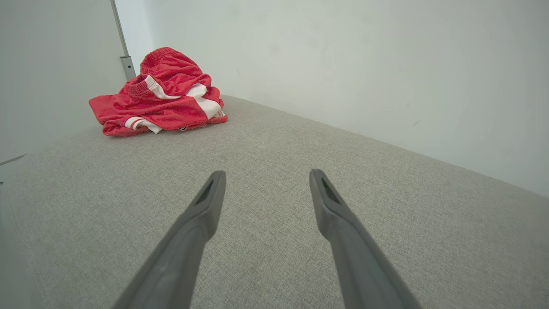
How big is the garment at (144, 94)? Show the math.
Physical span ≈ 22.8 cm
Endpoints: (90, 106), (210, 81)
Span in pixels = √((210 - 90)² + (106 - 81)²) = 123 px
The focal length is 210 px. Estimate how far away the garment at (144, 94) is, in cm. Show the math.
Depth = focal length · physical span / span in pixels = 210 · 22.8 / 123 = 38.9 cm
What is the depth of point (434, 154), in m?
0.504
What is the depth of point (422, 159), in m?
0.335
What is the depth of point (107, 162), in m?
0.304
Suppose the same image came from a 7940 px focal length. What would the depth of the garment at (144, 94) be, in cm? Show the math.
Depth = focal length · physical span / span in pixels = 7940 · 22.8 / 123 = 1471.8 cm
